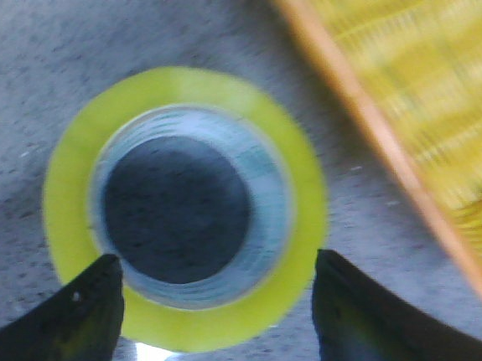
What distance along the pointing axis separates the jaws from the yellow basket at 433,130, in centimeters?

12.3 cm more.

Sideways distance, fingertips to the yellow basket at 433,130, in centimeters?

Just about 11.9 cm right.

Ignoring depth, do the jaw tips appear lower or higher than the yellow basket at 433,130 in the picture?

In the picture, the jaw tips appear lower than the yellow basket at 433,130.

